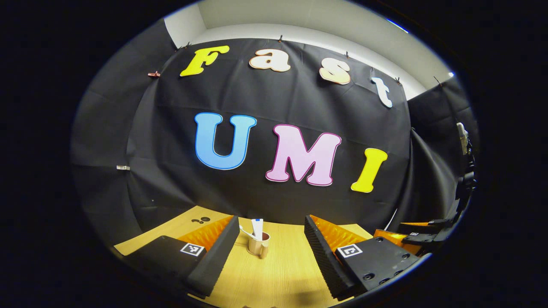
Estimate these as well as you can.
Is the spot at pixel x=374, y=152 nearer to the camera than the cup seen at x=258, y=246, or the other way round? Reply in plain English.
The cup seen at x=258, y=246 is nearer.
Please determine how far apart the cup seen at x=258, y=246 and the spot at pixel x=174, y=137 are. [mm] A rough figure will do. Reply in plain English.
About 745 millimetres apart.
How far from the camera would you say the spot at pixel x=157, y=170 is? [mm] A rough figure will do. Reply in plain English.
That's 568 millimetres.
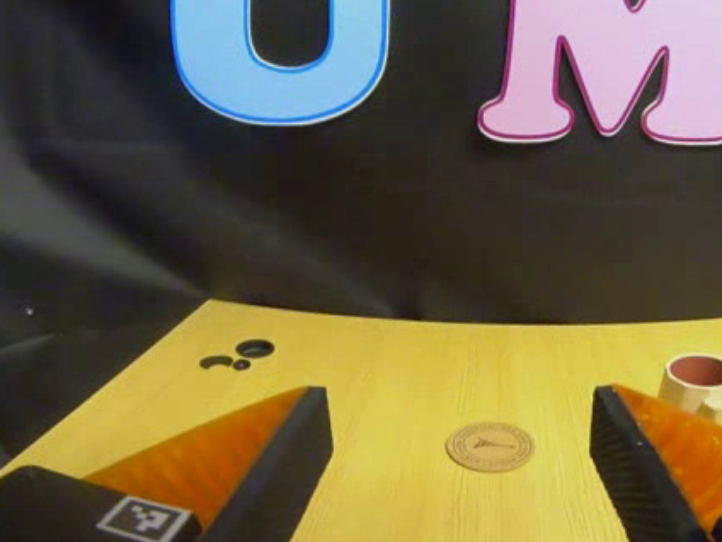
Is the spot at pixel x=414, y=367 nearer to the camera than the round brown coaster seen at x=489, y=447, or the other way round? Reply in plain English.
The round brown coaster seen at x=489, y=447 is nearer.
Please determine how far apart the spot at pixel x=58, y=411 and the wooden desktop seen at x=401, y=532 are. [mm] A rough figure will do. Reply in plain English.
About 576 millimetres apart.
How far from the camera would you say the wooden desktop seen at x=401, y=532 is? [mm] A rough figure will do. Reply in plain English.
That's 426 millimetres.
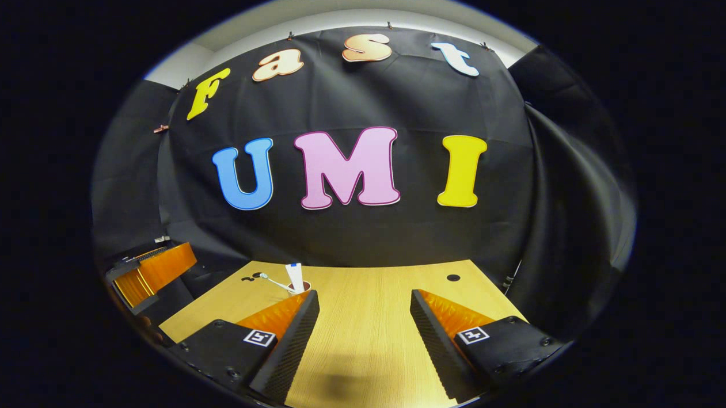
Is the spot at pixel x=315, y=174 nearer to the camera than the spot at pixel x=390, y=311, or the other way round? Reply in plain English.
The spot at pixel x=390, y=311 is nearer.
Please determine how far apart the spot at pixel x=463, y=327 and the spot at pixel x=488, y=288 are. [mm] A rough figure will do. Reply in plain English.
About 646 millimetres apart.
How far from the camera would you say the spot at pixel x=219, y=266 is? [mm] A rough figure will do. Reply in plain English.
That's 755 millimetres.
